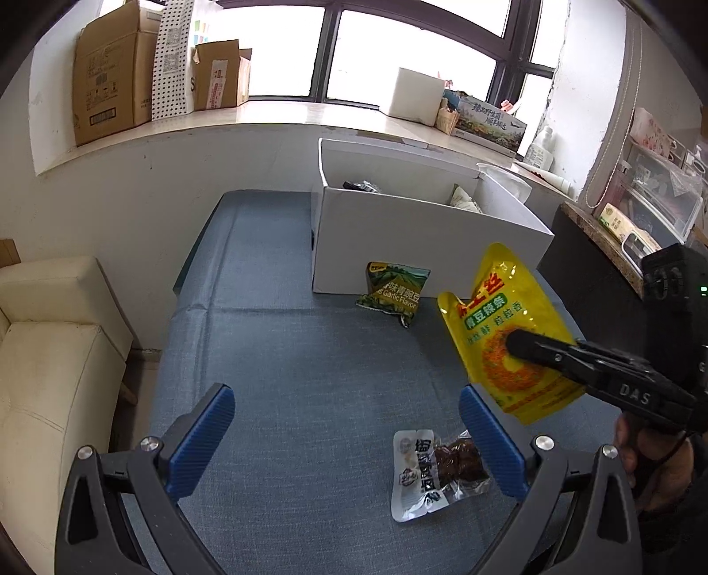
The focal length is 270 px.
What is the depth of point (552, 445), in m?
0.060
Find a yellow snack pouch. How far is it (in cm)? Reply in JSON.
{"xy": [509, 300], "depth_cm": 16.5}
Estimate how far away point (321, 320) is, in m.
0.266
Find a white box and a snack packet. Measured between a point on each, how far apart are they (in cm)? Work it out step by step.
White box: pixel (411, 226), depth ≈ 24.1 cm
Snack packet: pixel (394, 286), depth ≈ 26.7 cm
Offset in the image plane ≈ 5.6 cm
Depth offset = 26.7 − 24.1 = 2.6 cm
Straight-line distance = √(offset in the image plane² + depth offset²) = √(5.6² + 2.6²) = 6.2 cm
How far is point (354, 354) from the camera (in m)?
0.246
